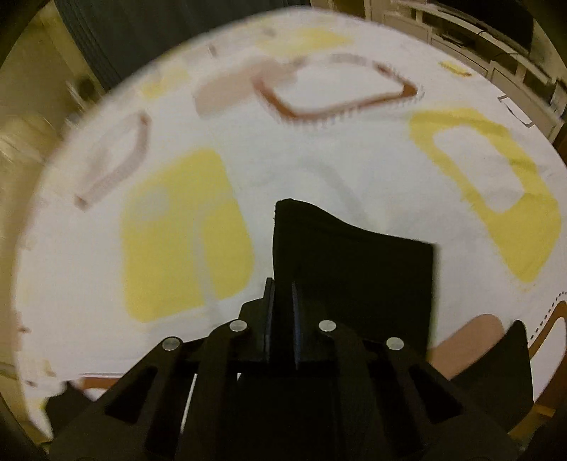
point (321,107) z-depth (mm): 252
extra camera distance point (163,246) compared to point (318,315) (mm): 127
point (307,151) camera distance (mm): 222
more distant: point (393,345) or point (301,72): point (301,72)
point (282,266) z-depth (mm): 162
